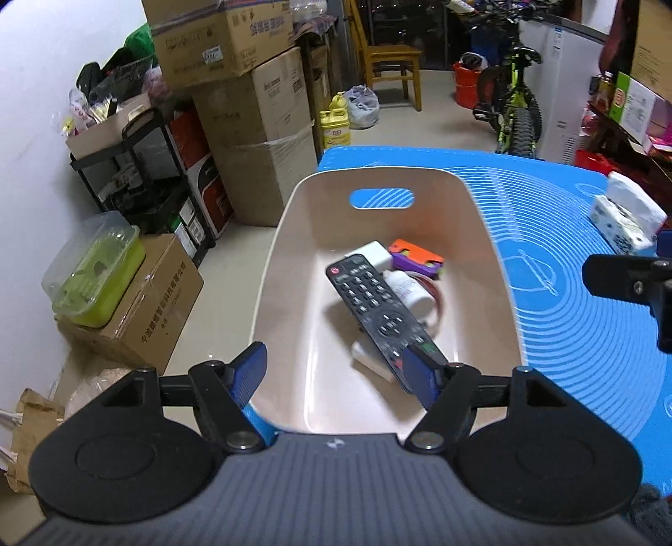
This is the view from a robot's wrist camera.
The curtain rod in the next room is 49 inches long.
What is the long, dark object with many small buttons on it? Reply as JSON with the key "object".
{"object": "remote control"}
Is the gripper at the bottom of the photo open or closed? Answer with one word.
Open
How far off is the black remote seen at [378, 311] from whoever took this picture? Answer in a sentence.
I'd say 30.6 cm.
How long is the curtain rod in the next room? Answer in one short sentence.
The curtain rod is 49 inches long.
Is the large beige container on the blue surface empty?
No, there are several things inside it.
